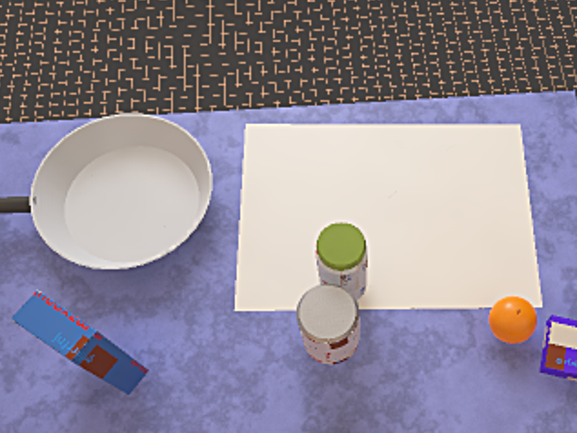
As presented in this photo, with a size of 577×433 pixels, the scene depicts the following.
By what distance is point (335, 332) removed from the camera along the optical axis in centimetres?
72.6

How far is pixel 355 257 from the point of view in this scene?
74.1cm

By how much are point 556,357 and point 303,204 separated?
1.343 feet

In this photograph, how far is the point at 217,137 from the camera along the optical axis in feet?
3.266

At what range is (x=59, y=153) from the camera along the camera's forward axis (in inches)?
37.82

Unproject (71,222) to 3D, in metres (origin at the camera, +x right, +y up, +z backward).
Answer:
(-0.296, -0.012, -0.947)

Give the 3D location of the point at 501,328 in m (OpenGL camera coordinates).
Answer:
(0.269, -0.141, -0.770)

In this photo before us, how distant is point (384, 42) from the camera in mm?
2177

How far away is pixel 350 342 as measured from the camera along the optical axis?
0.759 m

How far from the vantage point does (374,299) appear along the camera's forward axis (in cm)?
85.3

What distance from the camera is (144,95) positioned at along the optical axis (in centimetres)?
215.7

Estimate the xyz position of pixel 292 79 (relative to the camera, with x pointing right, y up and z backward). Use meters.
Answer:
(0.019, 0.439, -2.140)

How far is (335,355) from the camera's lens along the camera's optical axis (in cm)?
77.7
